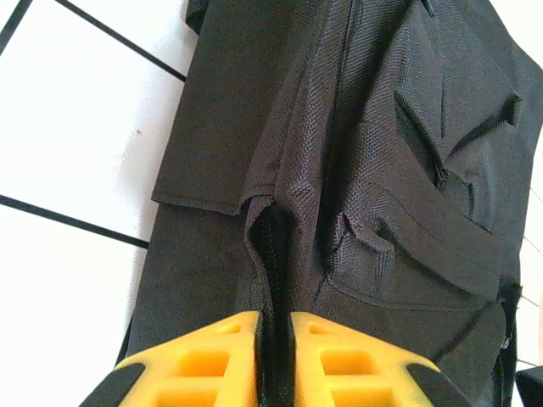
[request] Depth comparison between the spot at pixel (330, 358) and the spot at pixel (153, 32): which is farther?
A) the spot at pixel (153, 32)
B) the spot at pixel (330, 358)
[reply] A
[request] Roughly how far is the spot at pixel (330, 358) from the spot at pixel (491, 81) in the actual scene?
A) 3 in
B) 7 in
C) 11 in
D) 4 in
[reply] C
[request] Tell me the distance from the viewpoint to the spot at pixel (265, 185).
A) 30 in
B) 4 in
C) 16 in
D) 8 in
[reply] B
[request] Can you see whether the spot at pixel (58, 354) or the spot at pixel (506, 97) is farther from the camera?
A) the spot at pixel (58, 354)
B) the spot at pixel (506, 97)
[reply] B
